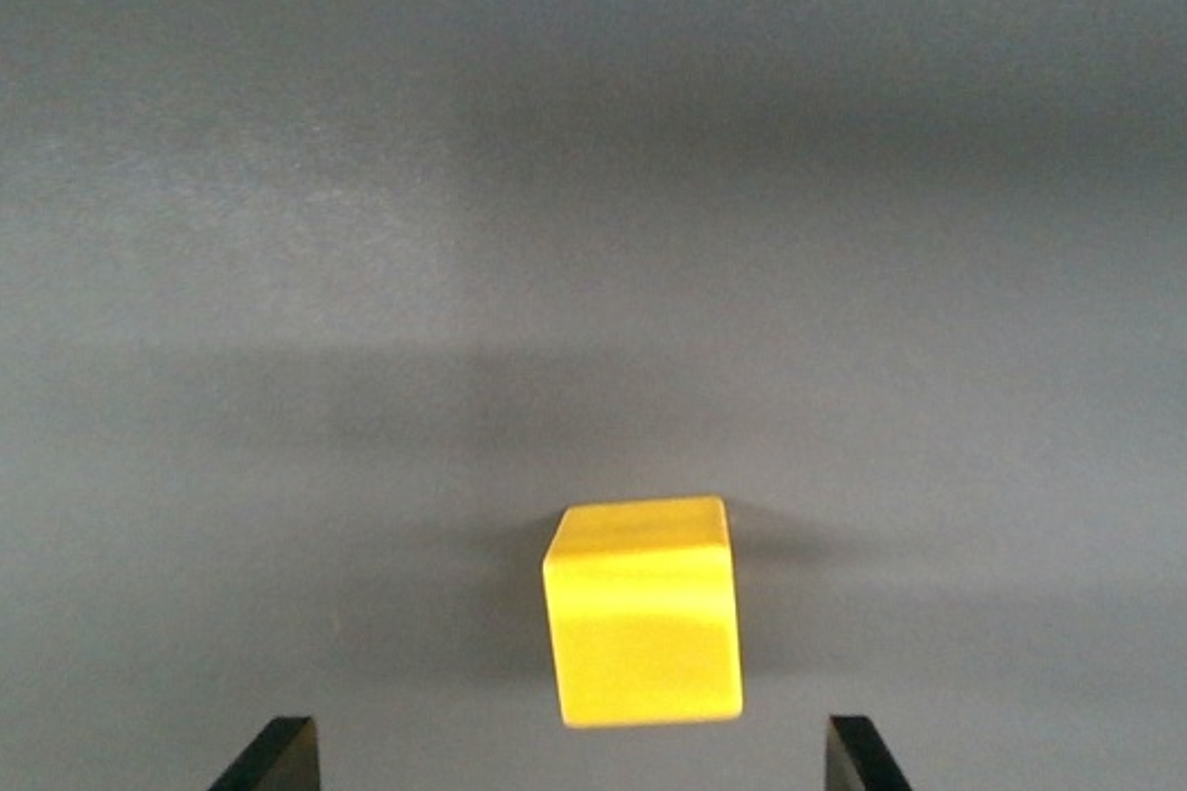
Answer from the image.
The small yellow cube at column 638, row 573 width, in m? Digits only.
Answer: 0.048
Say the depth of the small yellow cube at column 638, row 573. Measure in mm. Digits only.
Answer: 226
